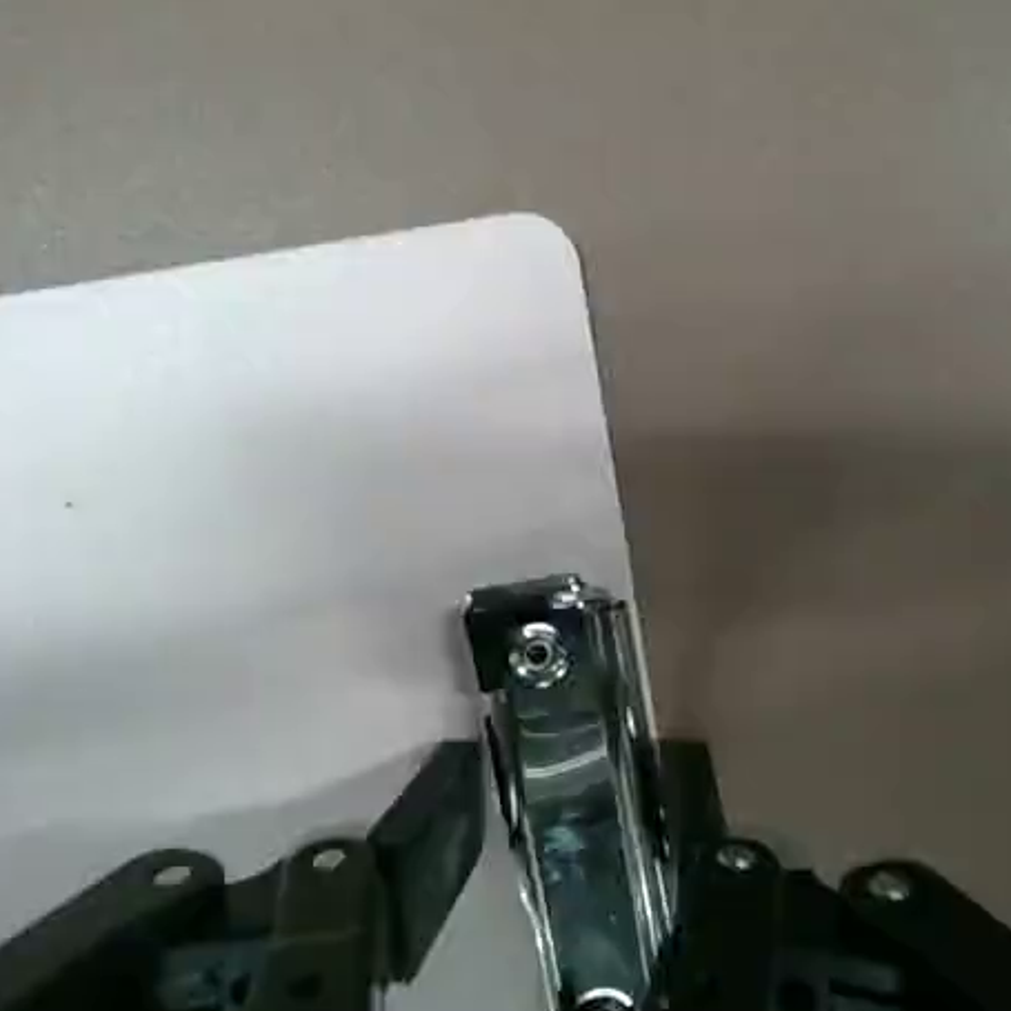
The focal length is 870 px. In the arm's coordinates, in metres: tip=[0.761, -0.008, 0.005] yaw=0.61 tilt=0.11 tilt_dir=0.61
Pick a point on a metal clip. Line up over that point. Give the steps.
Metal clip: at (554, 643)
Going straight down, the gripper lands at: (573, 785)
Gap right in the picture ≈ -0.003 m
Gap up in the picture ≈ 0.030 m
Picture right, in the arm's axes = (cos(yaw), sin(yaw)) = (cos(0.61), sin(0.61)) = (0.820, 0.573)
Picture up, in the arm's axes = (-sin(yaw), cos(yaw)) = (-0.573, 0.820)
Move = gap right × picture right + gap up × picture up = -0.003 × (0.820, 0.573) + 0.030 × (-0.573, 0.820) = (-0.020, 0.023) m
New position = tip + move = (0.761, -0.008) + (-0.020, 0.023) = (0.741, 0.015) m
Distance to move = √((-0.020)² + 0.023²) = 0.030 m
Lined up before the move (within 0.02 m)? 0.030 ≥ 0.02, so no
